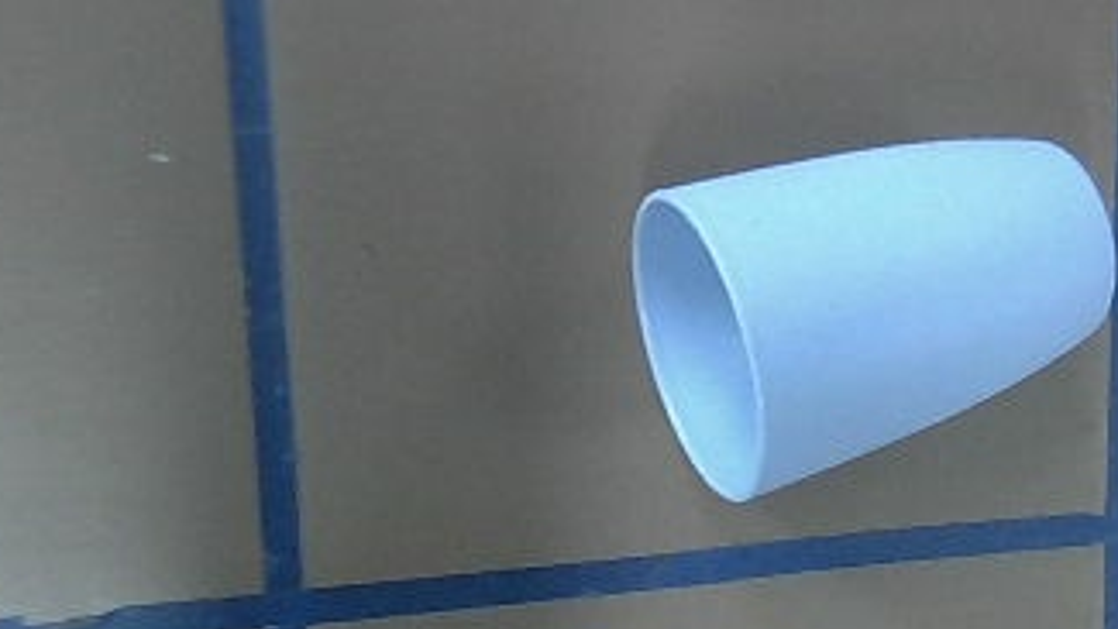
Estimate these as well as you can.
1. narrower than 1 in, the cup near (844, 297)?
no
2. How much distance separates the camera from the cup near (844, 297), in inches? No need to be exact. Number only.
14
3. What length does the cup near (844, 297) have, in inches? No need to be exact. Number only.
5
